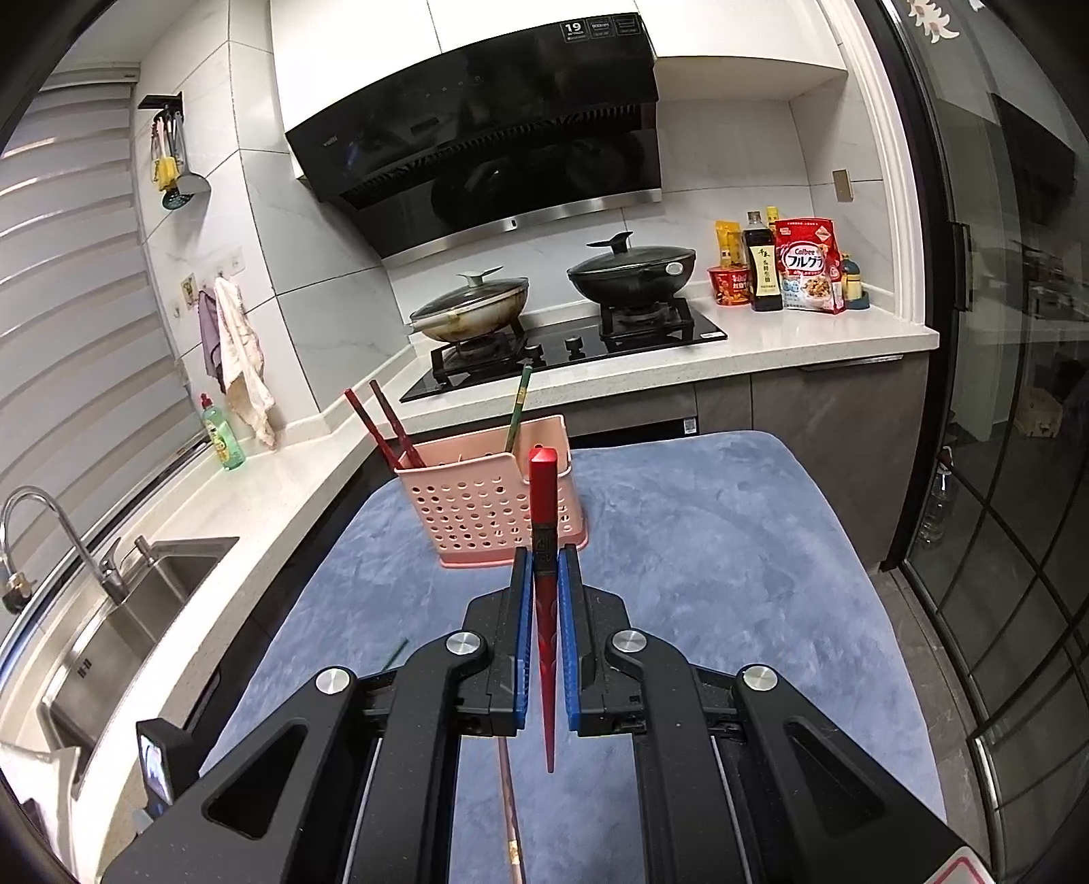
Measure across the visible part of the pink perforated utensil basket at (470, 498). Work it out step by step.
Actual size ≈ 15.8 cm
Edges: (477, 431), (505, 563)
Size in the image = √((505 - 477)² + (563 - 431)²) = 135 px
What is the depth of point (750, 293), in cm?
98.7
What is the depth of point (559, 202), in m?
1.052
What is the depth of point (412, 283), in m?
1.279
